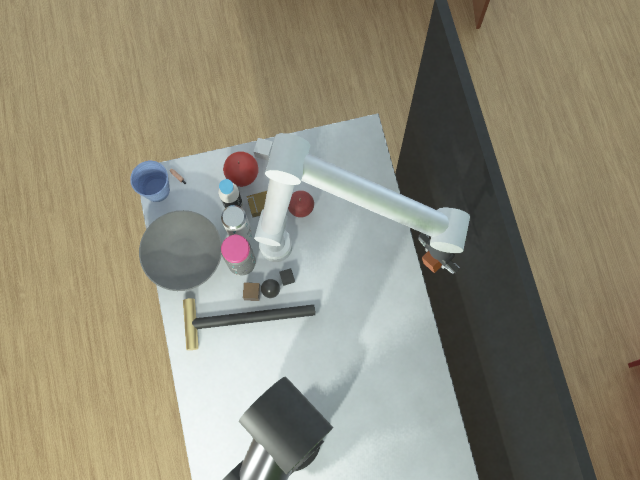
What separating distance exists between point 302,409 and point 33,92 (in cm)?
193.2

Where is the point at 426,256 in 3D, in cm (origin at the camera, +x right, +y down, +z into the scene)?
(20.7, 3.2, 151.7)

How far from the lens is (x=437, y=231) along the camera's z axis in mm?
1282

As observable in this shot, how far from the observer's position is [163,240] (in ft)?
5.777

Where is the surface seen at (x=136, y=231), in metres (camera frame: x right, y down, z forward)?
(-0.594, -0.028, 2.528)

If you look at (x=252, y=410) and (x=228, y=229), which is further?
(x=228, y=229)

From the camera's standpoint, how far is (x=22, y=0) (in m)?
2.754

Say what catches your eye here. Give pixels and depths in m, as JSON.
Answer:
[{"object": "block", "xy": [263, 149], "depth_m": 1.787}]

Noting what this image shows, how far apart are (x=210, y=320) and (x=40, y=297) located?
101.5 cm

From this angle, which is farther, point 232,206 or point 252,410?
point 232,206

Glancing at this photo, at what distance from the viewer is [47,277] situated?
249.3 centimetres

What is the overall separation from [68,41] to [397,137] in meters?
1.189

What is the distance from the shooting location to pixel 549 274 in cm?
247.0

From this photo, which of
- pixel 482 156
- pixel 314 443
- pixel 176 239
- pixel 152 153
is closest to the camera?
pixel 314 443

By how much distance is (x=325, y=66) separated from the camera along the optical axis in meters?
2.669

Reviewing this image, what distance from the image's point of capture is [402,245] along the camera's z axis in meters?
1.760

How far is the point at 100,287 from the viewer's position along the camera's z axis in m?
2.482

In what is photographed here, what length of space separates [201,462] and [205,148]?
1235 mm
